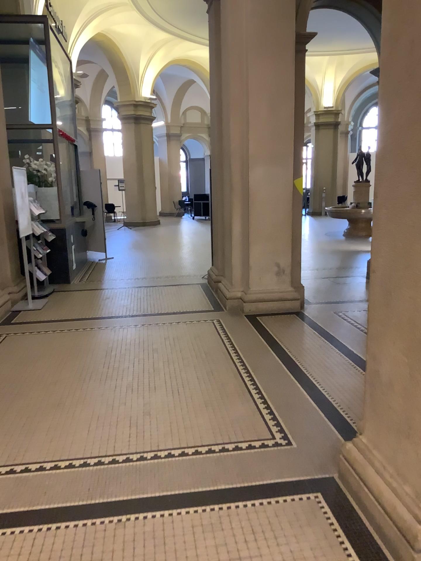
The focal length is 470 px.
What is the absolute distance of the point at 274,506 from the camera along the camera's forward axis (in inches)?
88.7

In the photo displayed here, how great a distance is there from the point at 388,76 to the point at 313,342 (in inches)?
120

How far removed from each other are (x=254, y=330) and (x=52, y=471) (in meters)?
2.75

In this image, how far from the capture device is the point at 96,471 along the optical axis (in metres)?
2.56

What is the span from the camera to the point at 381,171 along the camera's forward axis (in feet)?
6.61

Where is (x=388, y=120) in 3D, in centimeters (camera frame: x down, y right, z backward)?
(-64, 74, -193)

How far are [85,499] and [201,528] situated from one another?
2.05 feet

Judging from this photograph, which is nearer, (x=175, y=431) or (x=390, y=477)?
(x=390, y=477)

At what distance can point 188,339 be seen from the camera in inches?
184

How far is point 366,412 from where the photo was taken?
7.17 ft

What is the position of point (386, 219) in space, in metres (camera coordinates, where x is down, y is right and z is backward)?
(-0.24, 0.76, -2.02)

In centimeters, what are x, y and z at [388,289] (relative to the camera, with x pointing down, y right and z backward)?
(7, 78, -204)

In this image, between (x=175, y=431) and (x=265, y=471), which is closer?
(x=265, y=471)

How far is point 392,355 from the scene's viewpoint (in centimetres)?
203

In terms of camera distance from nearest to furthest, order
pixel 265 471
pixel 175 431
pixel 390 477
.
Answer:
pixel 390 477 → pixel 265 471 → pixel 175 431

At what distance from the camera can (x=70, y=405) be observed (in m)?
3.34

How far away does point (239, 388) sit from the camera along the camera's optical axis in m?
3.57

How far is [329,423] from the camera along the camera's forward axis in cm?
302

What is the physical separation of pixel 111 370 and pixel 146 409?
0.82 metres

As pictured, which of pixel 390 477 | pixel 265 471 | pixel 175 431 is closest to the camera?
pixel 390 477

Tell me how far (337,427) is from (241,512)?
102 cm

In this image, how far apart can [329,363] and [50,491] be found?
2.46 meters
